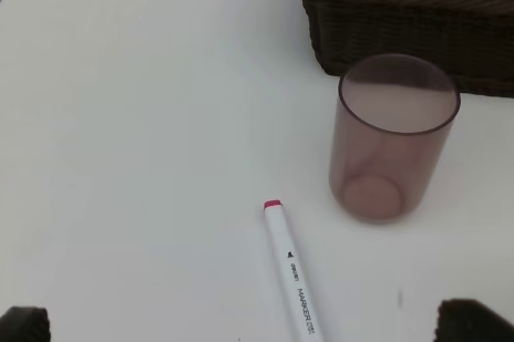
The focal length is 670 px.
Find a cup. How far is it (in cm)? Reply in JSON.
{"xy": [392, 136], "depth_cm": 34.2}
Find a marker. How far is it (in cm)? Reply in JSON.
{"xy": [304, 304], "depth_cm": 36.0}
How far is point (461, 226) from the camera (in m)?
0.40
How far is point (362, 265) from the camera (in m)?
0.39
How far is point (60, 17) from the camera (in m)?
0.55
